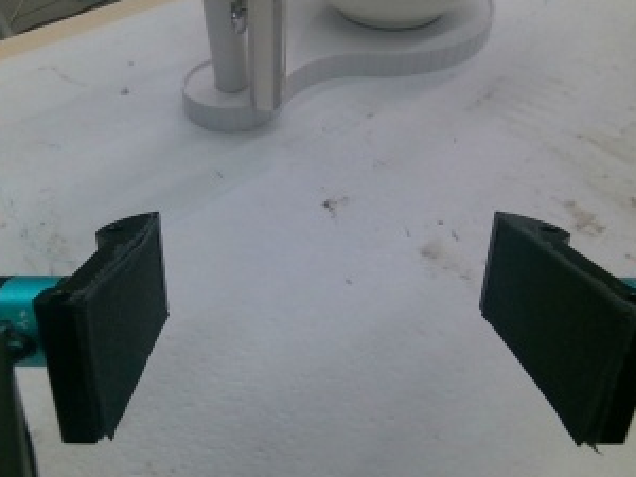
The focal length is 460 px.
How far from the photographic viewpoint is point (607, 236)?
8.40 inches

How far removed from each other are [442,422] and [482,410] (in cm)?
1.5

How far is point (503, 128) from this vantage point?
0.860ft

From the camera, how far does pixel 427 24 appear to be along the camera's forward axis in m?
0.309

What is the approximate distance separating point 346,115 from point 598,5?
248 mm

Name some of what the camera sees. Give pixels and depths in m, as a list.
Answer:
- white stand (244, 100): 0.249 m

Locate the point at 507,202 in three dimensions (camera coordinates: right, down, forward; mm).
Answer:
(89, -17, 224)

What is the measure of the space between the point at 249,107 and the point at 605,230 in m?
0.182

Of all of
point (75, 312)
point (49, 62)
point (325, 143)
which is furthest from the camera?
point (49, 62)

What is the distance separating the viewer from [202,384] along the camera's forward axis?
0.527ft

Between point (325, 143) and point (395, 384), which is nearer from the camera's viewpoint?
point (395, 384)

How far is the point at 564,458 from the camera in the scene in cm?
15.2

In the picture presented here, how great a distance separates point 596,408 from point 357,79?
24.9cm

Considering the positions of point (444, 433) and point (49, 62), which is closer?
point (444, 433)

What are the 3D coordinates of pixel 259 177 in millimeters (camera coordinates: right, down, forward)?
(-30, -31, 230)

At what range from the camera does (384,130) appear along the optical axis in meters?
0.257

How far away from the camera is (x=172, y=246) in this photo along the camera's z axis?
20.0 cm

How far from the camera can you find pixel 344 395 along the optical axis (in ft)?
0.529
